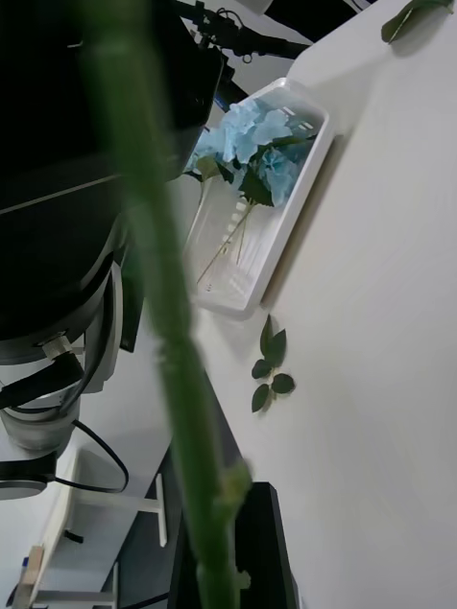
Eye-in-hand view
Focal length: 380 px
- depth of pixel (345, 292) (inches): 18
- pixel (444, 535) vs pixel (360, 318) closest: pixel (444, 535)
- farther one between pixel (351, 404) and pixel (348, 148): pixel (348, 148)
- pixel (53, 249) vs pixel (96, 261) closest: pixel (53, 249)
